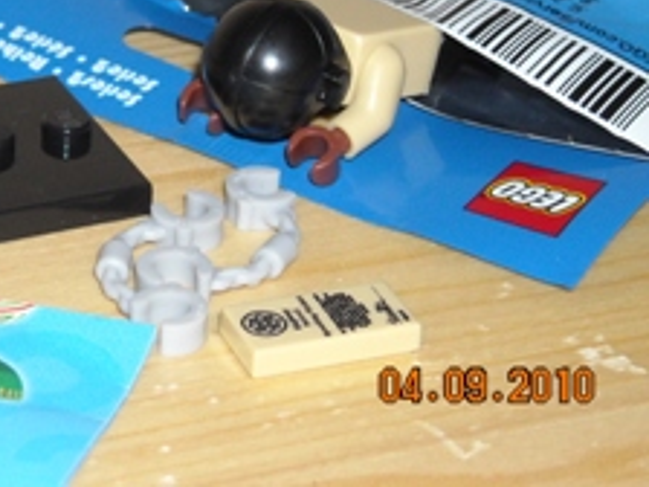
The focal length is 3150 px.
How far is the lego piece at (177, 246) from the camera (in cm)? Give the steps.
Opposite edges: (124, 314), (279, 173)
Real span: about 1.9 cm
Span in pixels = sqrt((279 - 124)^2 + (314 - 173)^2) = 210 px
Distance = focal length * real span / span in pixels = 3150 * 1.9 / 210 = 28.5 cm
